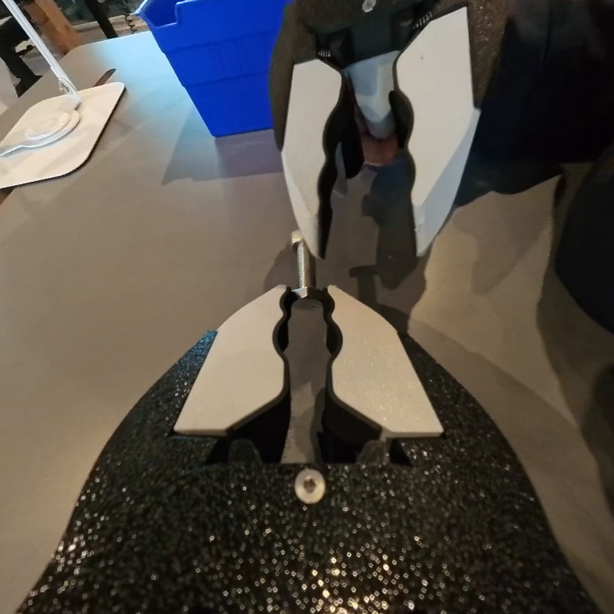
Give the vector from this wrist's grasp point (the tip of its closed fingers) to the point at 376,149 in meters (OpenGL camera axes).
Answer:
(0.046, 0.096, -0.027)

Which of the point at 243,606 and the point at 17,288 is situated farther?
the point at 17,288

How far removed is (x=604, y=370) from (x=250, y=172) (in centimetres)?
29.6

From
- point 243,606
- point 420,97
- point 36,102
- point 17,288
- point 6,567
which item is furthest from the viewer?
point 36,102

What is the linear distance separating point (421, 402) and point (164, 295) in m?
0.197

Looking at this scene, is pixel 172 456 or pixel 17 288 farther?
pixel 17 288

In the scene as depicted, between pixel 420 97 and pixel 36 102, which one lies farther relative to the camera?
pixel 36 102

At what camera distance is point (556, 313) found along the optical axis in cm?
15.0

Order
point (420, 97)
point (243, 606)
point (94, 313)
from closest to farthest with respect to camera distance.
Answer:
point (243, 606)
point (420, 97)
point (94, 313)

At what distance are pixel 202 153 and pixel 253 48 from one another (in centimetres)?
10.8

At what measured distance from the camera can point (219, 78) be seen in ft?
0.787

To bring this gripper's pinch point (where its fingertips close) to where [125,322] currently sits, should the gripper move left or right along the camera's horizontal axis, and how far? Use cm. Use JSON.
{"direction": "left", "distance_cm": 13.8}

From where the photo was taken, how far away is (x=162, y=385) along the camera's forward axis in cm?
7.4

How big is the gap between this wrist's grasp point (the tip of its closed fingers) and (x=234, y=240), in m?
0.106

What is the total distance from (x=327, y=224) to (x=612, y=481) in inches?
6.79

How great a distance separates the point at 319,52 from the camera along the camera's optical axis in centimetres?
12.7

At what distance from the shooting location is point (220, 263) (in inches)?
8.19

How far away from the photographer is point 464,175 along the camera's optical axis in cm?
21.1

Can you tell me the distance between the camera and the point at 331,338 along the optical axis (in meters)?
0.103

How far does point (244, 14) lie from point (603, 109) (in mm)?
261

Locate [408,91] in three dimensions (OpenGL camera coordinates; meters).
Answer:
(0.042, 0.090, -0.107)

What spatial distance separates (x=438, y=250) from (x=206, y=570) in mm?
196

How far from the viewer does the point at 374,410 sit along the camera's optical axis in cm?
6.8

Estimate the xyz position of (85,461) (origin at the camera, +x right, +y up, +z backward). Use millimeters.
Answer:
(-131, -91, -153)

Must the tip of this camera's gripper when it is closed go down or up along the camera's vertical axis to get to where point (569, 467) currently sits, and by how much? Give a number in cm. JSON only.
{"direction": "down", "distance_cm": 8.3}

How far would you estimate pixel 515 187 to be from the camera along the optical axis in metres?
0.197

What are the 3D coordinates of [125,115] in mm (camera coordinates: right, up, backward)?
(-253, 266, -358)
